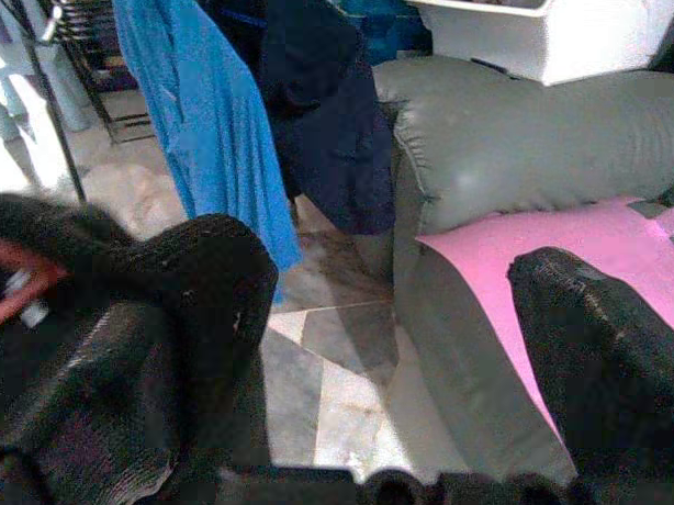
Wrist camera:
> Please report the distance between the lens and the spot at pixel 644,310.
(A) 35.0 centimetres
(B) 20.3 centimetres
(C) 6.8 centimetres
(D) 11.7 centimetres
C
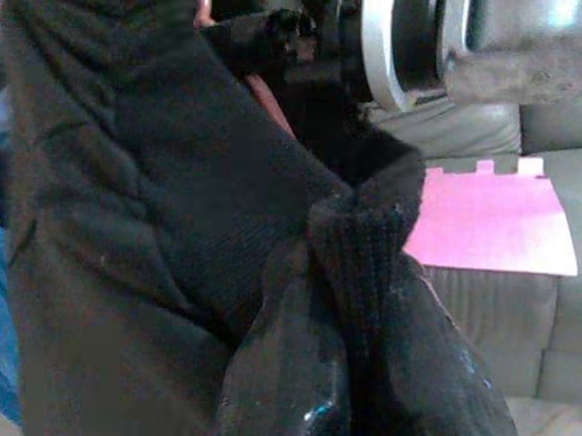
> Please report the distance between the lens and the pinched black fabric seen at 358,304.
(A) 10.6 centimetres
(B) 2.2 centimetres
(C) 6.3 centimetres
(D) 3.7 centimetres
C
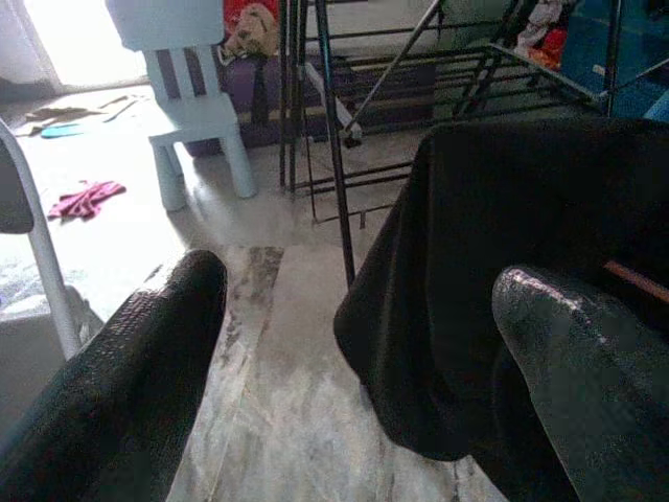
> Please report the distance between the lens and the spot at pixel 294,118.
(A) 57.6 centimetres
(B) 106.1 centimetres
B
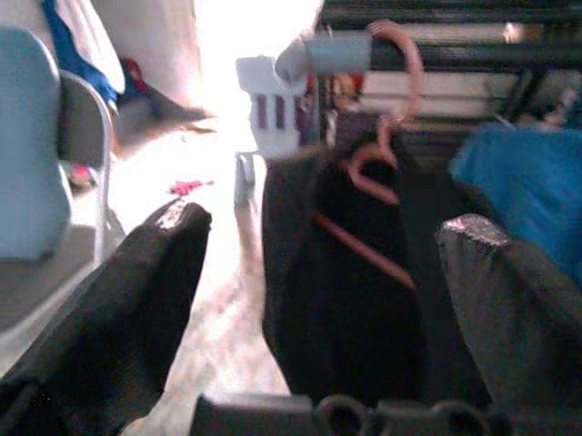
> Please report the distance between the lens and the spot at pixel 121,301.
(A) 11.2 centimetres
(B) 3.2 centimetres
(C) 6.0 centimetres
C
